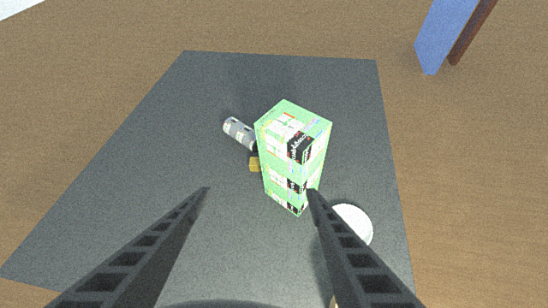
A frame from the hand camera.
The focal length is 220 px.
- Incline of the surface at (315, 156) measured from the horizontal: 90°
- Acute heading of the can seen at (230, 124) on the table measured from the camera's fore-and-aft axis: 45°
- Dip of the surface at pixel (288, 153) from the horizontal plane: 90°
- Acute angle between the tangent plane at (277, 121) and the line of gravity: 90°
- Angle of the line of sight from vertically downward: 38°
